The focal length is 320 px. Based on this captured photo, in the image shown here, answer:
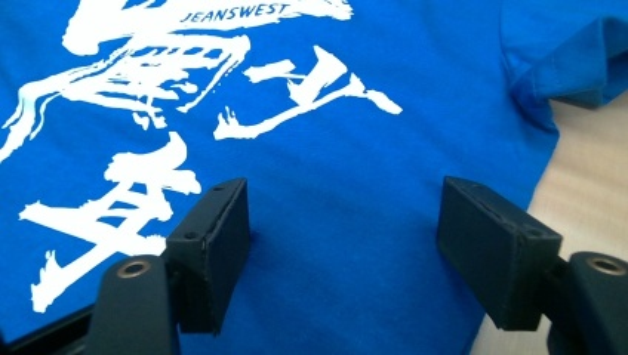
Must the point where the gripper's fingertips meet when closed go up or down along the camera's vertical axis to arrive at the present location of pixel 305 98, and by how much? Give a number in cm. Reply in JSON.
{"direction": "up", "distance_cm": 3.9}

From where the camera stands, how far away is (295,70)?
0.450 ft

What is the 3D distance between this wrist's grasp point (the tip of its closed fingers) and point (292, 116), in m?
0.036

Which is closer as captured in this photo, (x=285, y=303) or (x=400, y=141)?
(x=285, y=303)

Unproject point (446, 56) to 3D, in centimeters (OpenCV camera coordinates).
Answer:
(5.9, -5.4, 14.2)

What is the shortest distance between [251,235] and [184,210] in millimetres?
22

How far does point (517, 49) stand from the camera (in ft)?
0.466

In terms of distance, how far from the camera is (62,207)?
9.7cm

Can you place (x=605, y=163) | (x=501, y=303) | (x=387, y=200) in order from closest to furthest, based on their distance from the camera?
(x=501, y=303) → (x=387, y=200) → (x=605, y=163)

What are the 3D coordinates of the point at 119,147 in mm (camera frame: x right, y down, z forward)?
(-66, -11, 109)

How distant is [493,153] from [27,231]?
0.484 ft

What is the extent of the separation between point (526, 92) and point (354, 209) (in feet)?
0.255

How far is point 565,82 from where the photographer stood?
0.102m

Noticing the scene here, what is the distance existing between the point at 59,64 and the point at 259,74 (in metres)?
0.090

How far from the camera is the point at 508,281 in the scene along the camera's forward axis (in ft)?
0.214

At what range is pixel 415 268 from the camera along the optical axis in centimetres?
8.9

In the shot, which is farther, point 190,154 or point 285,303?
point 190,154

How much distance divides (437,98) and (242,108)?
0.249 feet

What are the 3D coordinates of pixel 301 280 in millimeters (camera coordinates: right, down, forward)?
(-3, 28, 87)

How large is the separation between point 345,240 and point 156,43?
0.425 feet

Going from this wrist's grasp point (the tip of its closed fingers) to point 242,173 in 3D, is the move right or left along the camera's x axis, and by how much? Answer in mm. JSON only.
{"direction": "left", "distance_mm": 32}

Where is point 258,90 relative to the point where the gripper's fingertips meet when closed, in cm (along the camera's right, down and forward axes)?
(-3.1, -4.3, 1.6)

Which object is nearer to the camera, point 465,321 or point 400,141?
point 465,321

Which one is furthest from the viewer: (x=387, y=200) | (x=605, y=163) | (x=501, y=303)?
(x=605, y=163)

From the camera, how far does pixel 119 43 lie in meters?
0.151

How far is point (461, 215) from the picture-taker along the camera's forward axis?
0.266ft

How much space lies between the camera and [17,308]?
0.083 m
